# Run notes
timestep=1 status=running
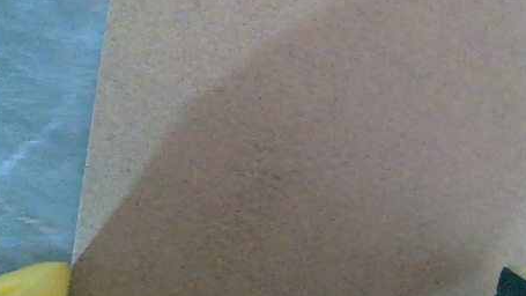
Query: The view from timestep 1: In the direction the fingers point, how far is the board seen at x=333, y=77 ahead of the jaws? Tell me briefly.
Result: 3.5 centimetres along the approach axis.
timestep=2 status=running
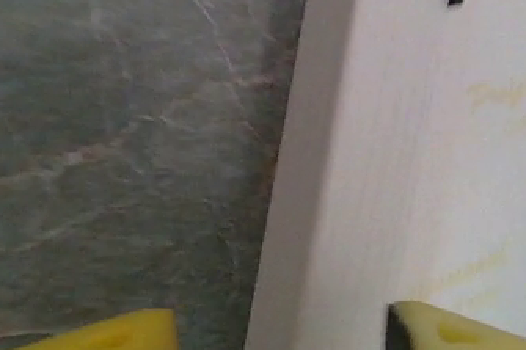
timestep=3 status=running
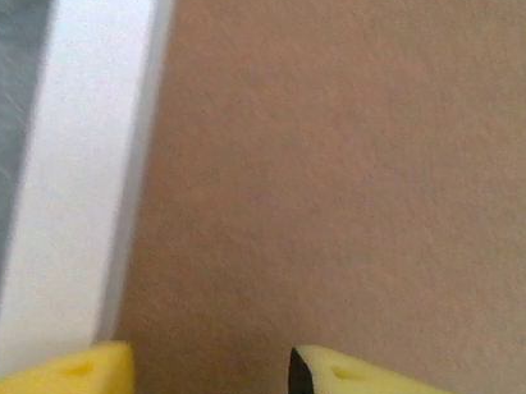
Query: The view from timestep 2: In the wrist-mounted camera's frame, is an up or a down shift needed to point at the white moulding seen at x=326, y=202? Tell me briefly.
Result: Up, in the image.
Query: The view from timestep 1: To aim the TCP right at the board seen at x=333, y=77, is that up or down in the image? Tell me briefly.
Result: Up, toward the board seen at x=333, y=77.
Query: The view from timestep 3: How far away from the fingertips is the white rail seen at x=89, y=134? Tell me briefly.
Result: 5.1 centimetres away.
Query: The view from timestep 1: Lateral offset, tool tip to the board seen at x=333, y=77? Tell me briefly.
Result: I'd say 0.8 centimetres to the right.
